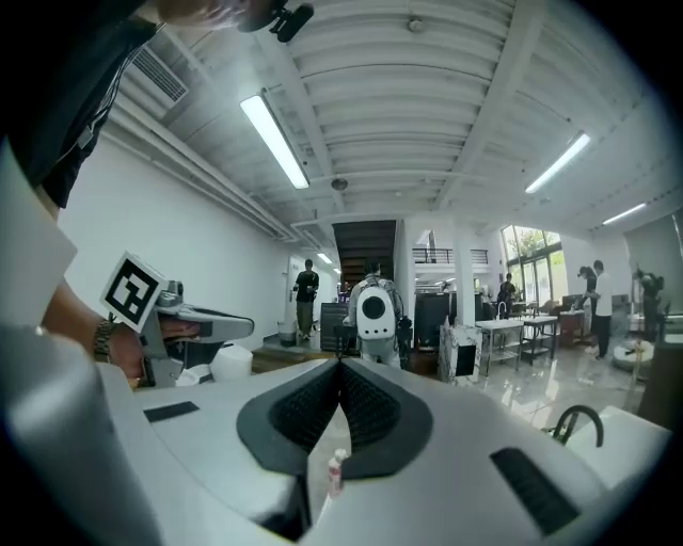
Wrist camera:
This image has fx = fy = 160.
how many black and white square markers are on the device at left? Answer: one
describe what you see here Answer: A fisheye view over a gripper's jaws shows a bright white workshop with several people, tables, long ceiling lights, and a person at left with a hand on a device carrying a black and white square marker.
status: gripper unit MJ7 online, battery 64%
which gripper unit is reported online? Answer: Gripper unit MJ7 is online.
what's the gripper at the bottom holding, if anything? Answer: nothing clearly held
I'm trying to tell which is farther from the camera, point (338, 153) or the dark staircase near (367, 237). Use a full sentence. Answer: Comparing point (338, 153) with the dark staircase near (367, 237), the object at greater depth is the dark staircase near (367, 237).
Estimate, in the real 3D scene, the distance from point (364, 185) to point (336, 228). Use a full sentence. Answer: Point (364, 185) and point (336, 228) sit about 1.14 m from each other.
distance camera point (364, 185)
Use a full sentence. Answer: Relative to the camera, point (364, 185) sits at a depth of 2.21 m.
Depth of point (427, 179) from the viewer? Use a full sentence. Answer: The scene depth at point (427, 179) is 1.97 m.
